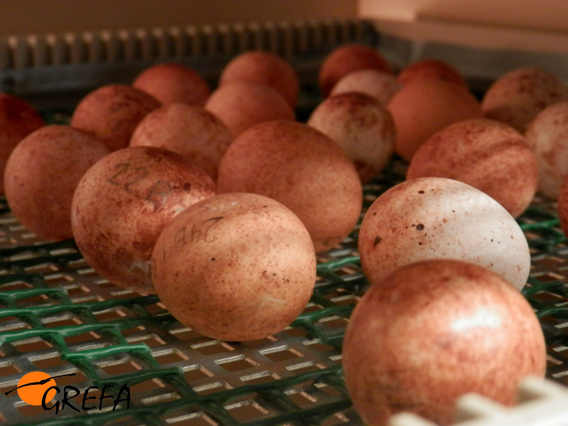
The estimated depth of the eggshell seen at (x=441, y=230) from the camera is 259 millimeters.
In the real world, the longest dimension of the eggshell seen at (x=441, y=230) is about 33 millimeters.
